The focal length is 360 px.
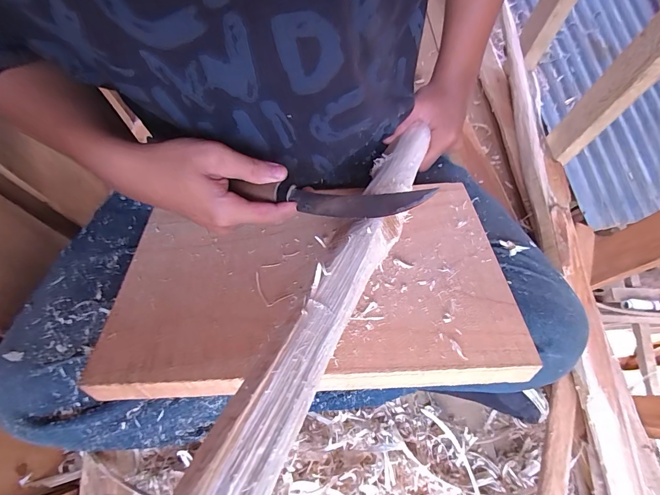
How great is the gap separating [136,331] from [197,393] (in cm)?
6.8

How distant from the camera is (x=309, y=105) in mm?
280

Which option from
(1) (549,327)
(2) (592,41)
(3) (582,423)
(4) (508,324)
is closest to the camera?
(4) (508,324)

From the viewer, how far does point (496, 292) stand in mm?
293

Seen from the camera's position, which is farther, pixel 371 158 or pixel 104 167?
pixel 371 158

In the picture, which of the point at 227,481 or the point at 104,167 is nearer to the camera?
the point at 227,481

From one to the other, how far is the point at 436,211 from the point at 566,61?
1.732 m

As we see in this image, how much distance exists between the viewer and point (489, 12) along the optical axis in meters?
0.371

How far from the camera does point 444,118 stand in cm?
40.4

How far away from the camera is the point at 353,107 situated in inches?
11.26

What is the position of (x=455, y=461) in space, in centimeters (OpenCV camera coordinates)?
(15.8, 26.8, 44.5)

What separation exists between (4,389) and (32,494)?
6.42 inches

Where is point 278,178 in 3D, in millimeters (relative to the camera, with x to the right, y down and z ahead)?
(-41, -55, 287)

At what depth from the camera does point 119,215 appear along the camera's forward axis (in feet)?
1.258

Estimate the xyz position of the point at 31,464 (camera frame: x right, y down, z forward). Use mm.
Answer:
(-305, 223, 371)

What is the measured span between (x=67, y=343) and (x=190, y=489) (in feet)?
0.753

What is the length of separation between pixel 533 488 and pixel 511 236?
322 mm

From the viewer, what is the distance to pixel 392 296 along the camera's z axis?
294 millimetres

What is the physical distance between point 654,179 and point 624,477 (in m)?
1.593

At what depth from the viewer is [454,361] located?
10.05 inches

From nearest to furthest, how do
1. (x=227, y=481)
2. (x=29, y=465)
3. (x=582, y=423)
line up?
(x=227, y=481)
(x=29, y=465)
(x=582, y=423)

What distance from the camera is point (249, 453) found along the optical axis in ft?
0.496

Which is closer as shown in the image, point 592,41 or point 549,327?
point 549,327
